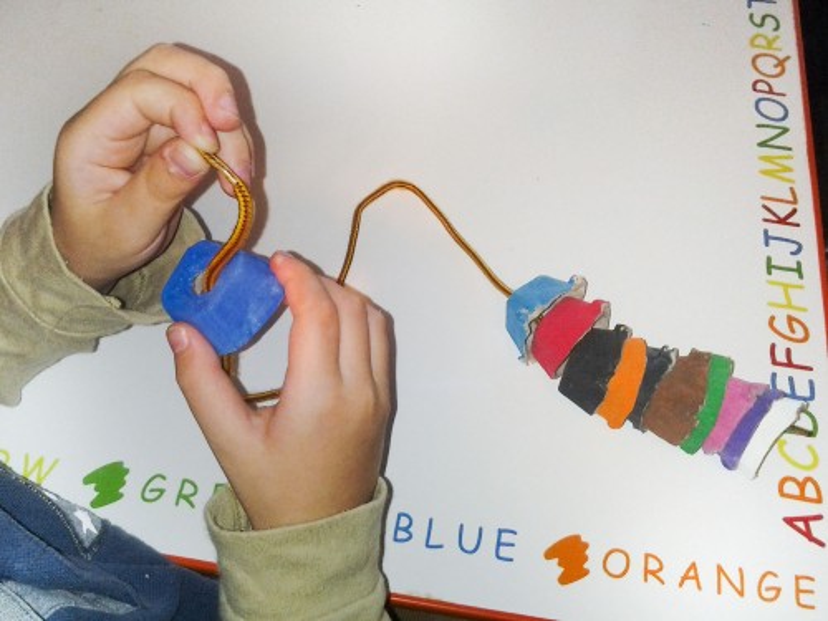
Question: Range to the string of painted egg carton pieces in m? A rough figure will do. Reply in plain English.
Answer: The camera is 0.60 meters from the string of painted egg carton pieces.

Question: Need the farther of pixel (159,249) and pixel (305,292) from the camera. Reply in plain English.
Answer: Pixel (159,249) is the more distant one.

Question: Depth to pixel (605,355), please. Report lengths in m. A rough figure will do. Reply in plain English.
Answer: Roughly 0.60 meters from the viewpoint.

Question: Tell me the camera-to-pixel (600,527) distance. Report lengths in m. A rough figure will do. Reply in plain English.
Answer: Somewhere near 0.59 meters.

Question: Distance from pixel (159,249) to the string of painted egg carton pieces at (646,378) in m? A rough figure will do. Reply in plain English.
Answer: Straight line: 0.23 meters.

